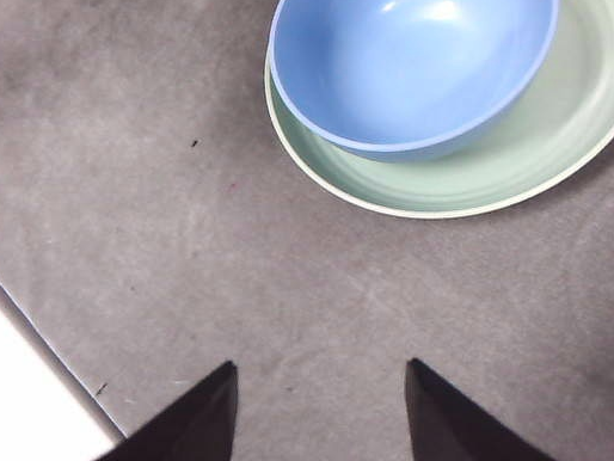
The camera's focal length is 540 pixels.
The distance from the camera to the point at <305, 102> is 28 cm.
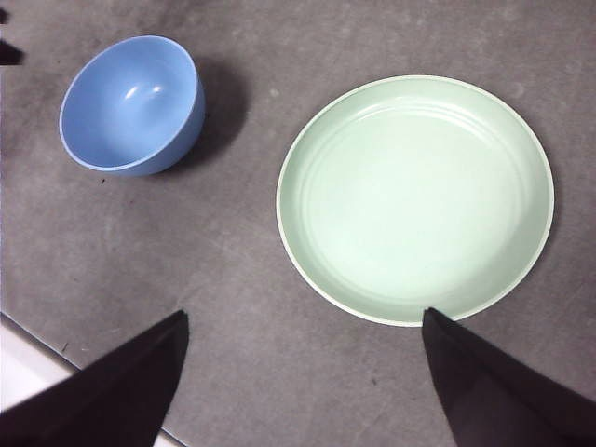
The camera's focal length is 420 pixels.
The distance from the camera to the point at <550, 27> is 36 cm.
